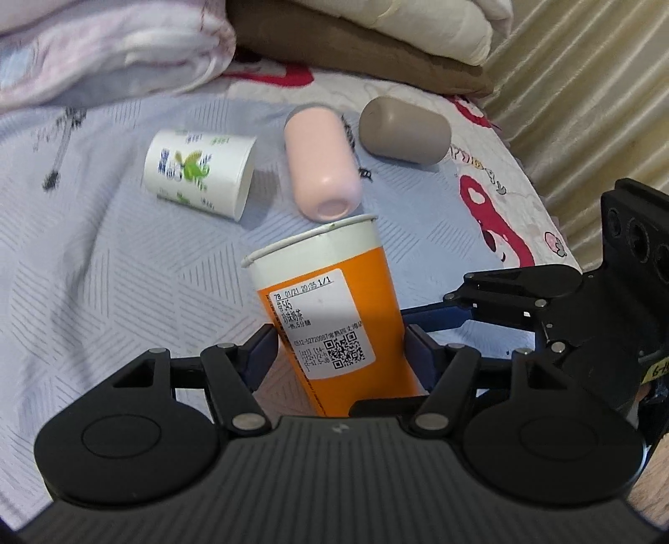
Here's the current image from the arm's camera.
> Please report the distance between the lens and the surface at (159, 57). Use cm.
Roughly 24.4 cm.
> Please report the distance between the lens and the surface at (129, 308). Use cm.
Roughly 17.7 cm.
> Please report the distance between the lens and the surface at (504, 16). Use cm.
Roughly 47.2 cm.
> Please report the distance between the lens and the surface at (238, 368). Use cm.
Roughly 9.8 cm.
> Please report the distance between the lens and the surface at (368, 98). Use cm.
Roughly 49.2 cm.
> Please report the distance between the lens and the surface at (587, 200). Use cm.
Roughly 70.8 cm.
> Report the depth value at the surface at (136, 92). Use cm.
26.8 cm, roughly.
